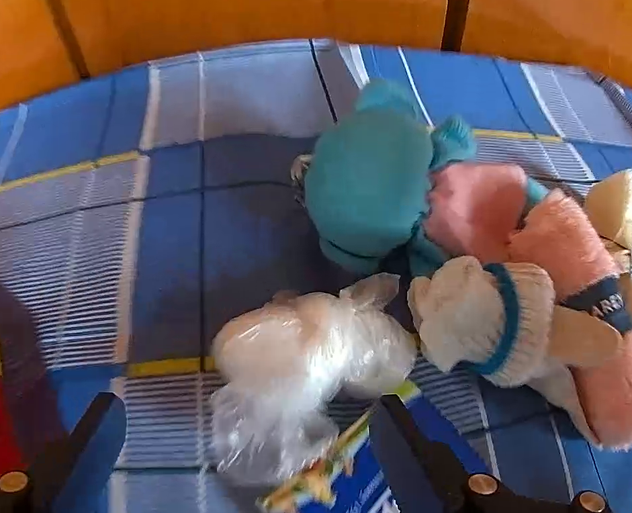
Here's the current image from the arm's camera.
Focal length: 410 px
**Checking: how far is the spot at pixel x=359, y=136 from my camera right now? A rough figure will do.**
about 0.17 m

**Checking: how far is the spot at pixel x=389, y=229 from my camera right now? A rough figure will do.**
about 0.19 m

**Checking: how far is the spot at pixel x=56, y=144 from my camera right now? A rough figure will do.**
about 0.27 m

